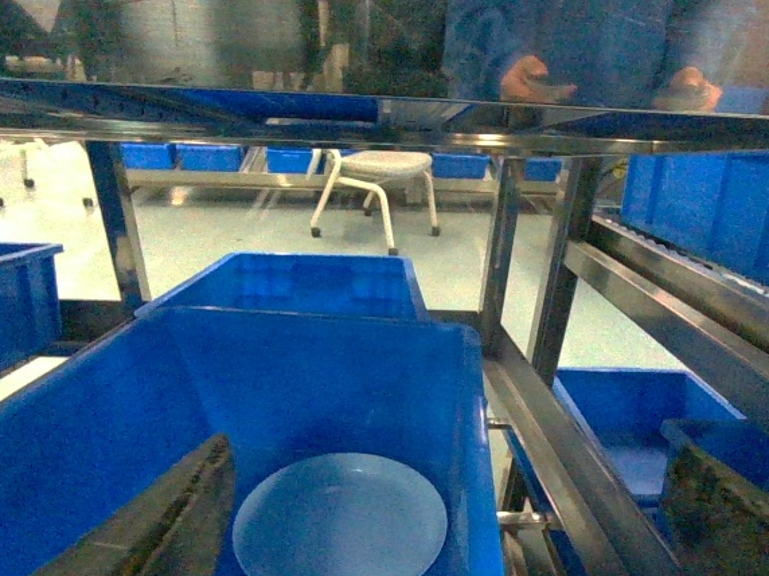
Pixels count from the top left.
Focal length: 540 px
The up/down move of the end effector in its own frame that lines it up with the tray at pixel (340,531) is 0.328 m down.
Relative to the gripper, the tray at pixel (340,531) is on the left.
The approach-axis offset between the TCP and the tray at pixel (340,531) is 0.253 m.
